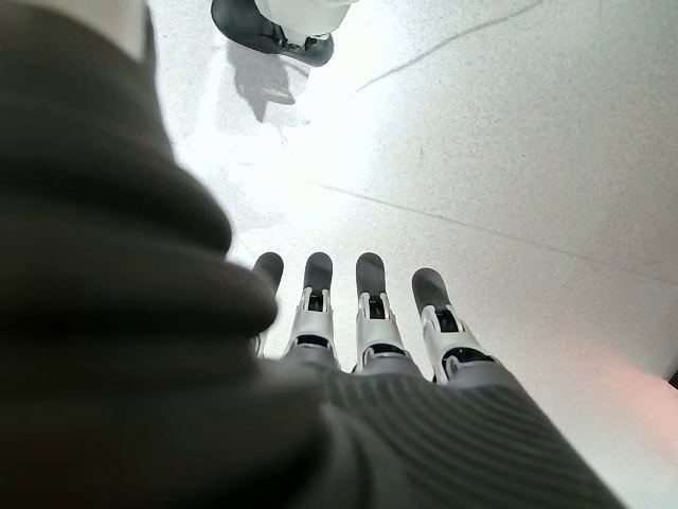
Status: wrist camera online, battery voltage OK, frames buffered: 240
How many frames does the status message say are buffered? 240 frames
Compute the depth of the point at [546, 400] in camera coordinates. About 77.3cm.
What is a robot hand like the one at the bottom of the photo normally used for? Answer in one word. Grasping
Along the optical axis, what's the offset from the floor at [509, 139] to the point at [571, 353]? About 16.7cm.
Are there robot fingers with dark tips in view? Yes, there are
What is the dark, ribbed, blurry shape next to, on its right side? The robot hand's fingers
